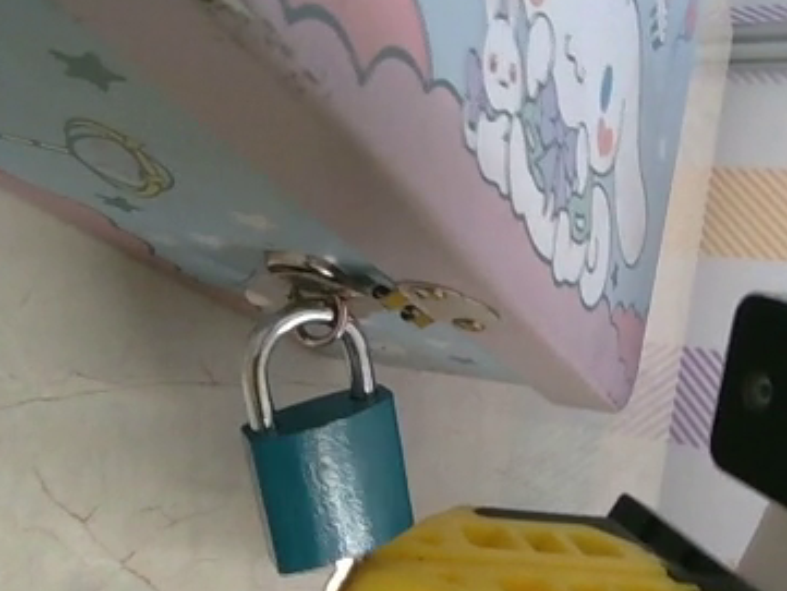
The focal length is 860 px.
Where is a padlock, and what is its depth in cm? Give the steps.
Pixel: (328, 454)
Opposite edges: (252, 449), (394, 417)
Size in pixels = √((394 − 252)² + (449 − 417)²) = 146 px
Actual size ≈ 2.3 cm
Depth = focal length × actual size ÷ size in pixels = 860 × 2.3 ÷ 146 = 13.5 cm
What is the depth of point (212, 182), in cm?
10.1
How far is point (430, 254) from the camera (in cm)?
10.7
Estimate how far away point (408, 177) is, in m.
0.089
